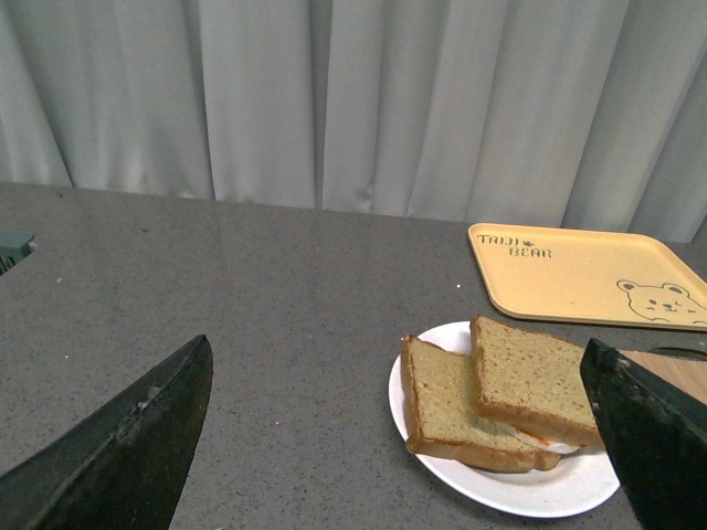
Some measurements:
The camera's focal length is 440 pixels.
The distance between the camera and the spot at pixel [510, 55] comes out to 58.3 cm.
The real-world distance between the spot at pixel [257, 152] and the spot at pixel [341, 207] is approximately 15.9 cm.
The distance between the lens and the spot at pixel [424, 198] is 70.3 cm.
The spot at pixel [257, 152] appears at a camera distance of 69.4 cm.
